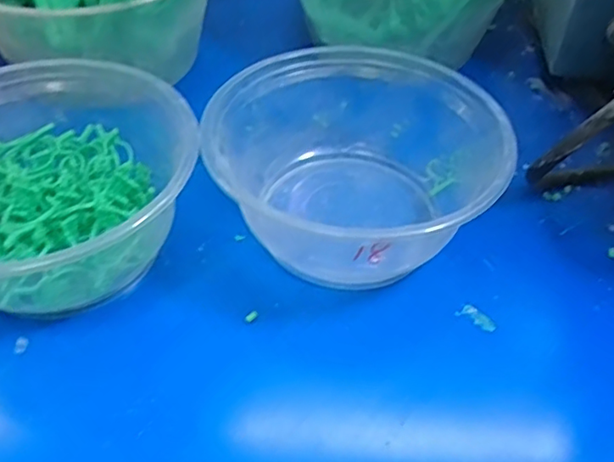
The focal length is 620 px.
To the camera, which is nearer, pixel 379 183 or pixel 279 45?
pixel 379 183

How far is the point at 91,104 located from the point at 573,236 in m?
0.25

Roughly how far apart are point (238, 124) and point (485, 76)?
205 mm

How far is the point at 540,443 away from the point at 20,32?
16.07 inches

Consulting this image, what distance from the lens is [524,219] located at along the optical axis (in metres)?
0.33

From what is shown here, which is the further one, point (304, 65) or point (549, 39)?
point (549, 39)

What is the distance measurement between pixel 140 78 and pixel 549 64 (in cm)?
25.0

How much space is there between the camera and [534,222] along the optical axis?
32.4cm

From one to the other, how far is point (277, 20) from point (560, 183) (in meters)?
0.26

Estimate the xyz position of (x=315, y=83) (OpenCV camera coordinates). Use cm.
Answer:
(0.5, -7.6, 32.3)

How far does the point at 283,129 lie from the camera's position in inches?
12.93

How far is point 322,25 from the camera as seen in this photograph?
0.40 meters

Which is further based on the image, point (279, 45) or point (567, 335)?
point (279, 45)

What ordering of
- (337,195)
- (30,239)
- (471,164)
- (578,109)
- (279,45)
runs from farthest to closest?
(279,45), (578,109), (337,195), (471,164), (30,239)

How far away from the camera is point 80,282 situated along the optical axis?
10.29 inches

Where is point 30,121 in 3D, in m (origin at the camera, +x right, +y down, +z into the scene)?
(-0.141, -0.055, 0.317)

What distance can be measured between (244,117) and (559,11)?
0.689 ft

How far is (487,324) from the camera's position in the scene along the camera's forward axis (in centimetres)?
27.7

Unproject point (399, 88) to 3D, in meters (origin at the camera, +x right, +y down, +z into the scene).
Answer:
(0.048, -0.074, 0.325)

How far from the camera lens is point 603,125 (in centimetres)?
28.3

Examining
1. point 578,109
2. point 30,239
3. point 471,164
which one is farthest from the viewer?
point 578,109

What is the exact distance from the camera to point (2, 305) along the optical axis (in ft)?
0.85

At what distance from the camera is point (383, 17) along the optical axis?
0.38 metres
